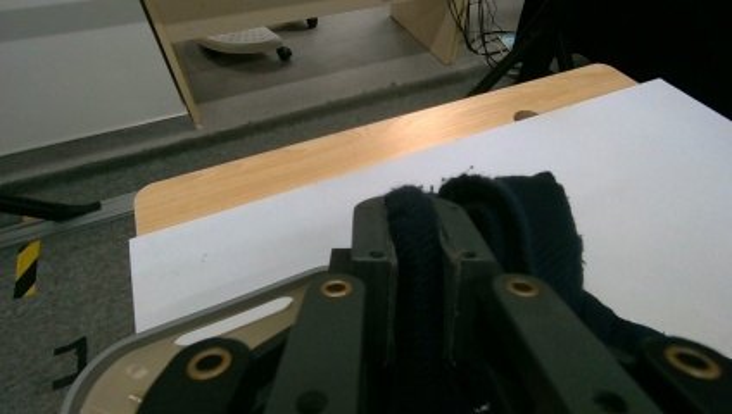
Measured from the camera, the closer of point (377, 30) and the knit at pixel (418, 233) is the knit at pixel (418, 233).
As the crow flies, point (408, 87) to the knit at pixel (418, 233) is 1.6 m.
The z-distance from the camera to point (385, 78) is 1.7 m.
